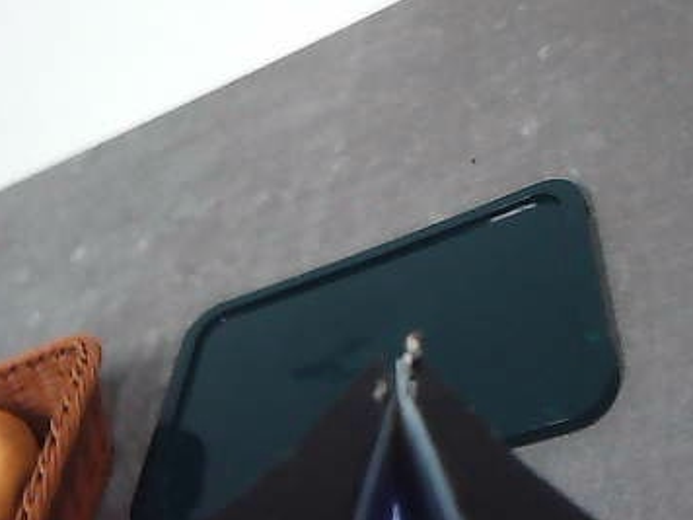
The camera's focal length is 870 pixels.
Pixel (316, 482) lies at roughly 9.3 cm from the camera.
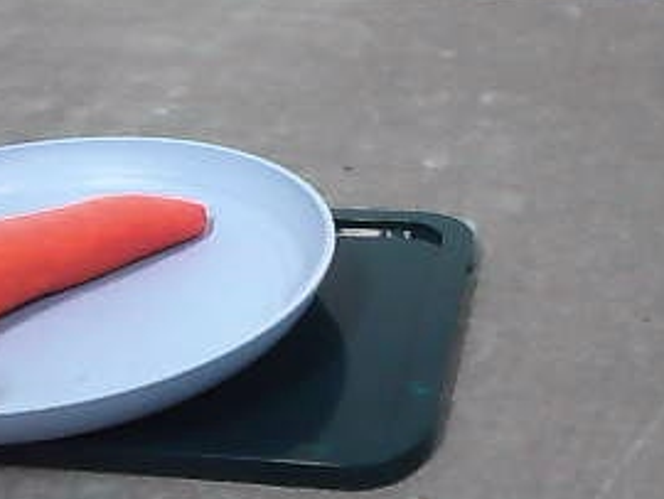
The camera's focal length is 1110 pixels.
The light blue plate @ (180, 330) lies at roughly 38.6 cm from the camera.
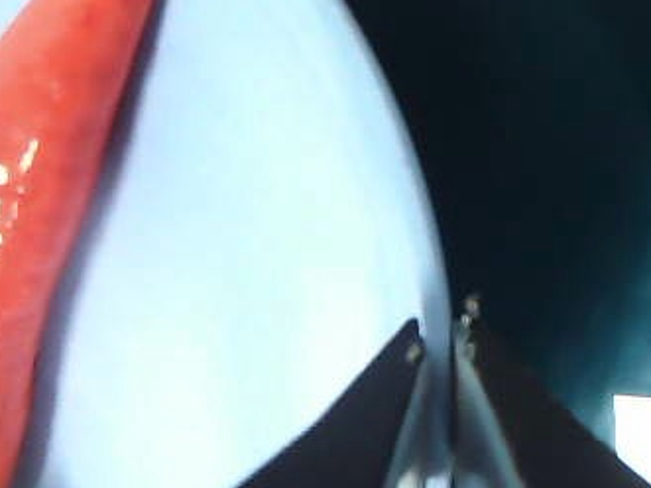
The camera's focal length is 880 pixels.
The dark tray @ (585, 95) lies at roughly 17.5 cm from the camera.
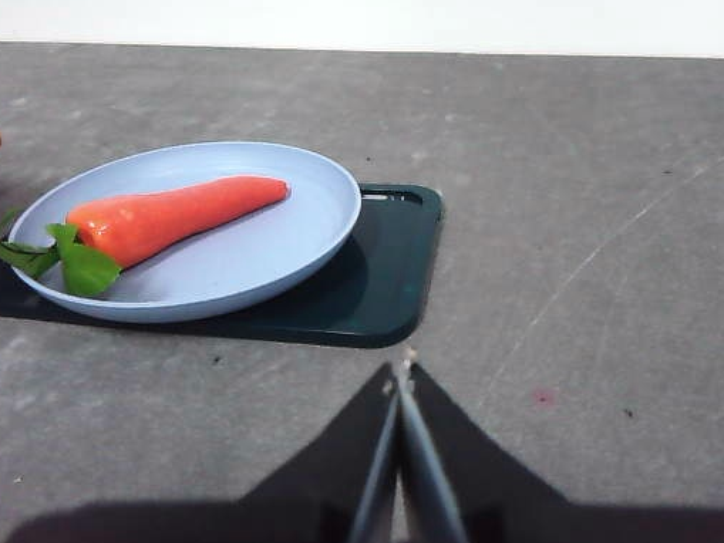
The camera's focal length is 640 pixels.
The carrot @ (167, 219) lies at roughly 38.0 cm from the camera.
